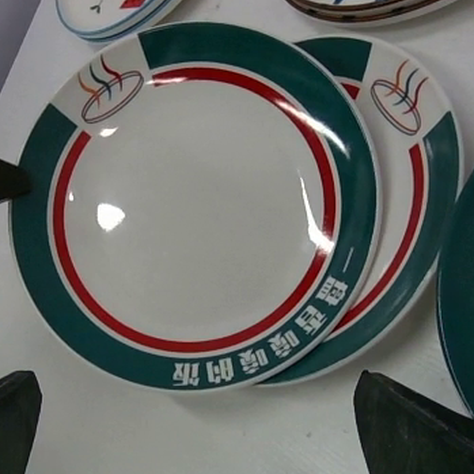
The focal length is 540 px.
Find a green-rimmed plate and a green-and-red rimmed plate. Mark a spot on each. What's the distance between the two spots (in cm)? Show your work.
Green-rimmed plate: pixel (193, 230), depth ~ 29.7 cm
Green-and-red rimmed plate: pixel (405, 107), depth ~ 26.4 cm
Difference across the image ~ 12.0 cm
Depth difference = 29.7 - 26.4 = 3.3 cm
Total distance = sqrt(difference across the image**2 + depth difference**2) = sqrt(12.0**2 + 3.3**2) = 12.4 cm
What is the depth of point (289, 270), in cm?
28.3
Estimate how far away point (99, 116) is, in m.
0.301
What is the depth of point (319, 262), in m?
0.274
